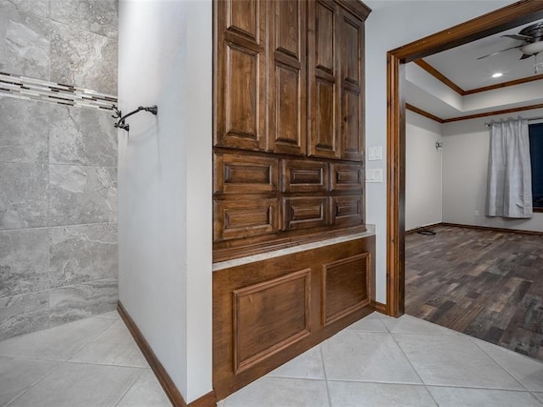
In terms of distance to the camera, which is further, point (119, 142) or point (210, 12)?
point (119, 142)

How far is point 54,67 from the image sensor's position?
196 cm

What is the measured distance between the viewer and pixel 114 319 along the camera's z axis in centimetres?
209

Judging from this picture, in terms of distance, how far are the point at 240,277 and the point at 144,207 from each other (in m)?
0.77

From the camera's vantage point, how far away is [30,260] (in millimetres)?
1884

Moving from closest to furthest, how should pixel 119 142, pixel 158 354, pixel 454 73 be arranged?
1. pixel 158 354
2. pixel 119 142
3. pixel 454 73

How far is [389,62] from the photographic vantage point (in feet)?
7.06

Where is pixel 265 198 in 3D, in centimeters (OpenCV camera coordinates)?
(-3, -3, 155)

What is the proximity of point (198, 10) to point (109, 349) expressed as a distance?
6.40 feet

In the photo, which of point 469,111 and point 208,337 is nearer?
point 208,337

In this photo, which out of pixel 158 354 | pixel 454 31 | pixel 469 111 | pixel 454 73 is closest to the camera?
pixel 158 354

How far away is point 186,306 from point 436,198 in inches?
293

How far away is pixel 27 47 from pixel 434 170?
768 cm

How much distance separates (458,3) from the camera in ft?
5.98

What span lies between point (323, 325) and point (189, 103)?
1.56m

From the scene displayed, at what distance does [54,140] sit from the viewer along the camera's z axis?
196 centimetres

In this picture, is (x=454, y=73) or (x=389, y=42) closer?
(x=389, y=42)

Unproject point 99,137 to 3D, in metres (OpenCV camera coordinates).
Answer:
(-1.38, -0.53, 2.17)

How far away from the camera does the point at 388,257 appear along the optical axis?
2.21m

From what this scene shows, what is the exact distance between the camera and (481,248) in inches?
187

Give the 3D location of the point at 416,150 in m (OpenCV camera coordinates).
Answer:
(3.25, -1.20, 6.24)

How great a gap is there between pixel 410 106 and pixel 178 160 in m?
5.85

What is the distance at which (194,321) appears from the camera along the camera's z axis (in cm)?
117
